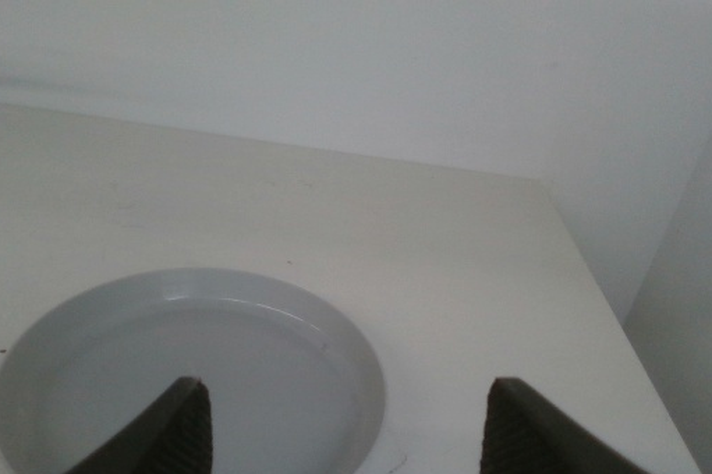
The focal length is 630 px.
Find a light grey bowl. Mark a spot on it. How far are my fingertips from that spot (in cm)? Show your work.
Where the fingertips would meet: at (354, 417), depth ≈ 11.9 cm
Light grey bowl: at (225, 326), depth ≈ 37.3 cm
Forward = object depth − fingertip depth = 37.3 − 11.9 = 25.4 cm
Right of the fingertips ≈ -6.3 cm
Down from the fingertips ≈ 1.4 cm
Total distance = √(forward² + right² + down²) = √(25.4² + (-6.3)² + 1.4²) = 26.2 cm
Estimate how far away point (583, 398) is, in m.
0.37
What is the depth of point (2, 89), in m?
0.62
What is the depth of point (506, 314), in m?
0.43
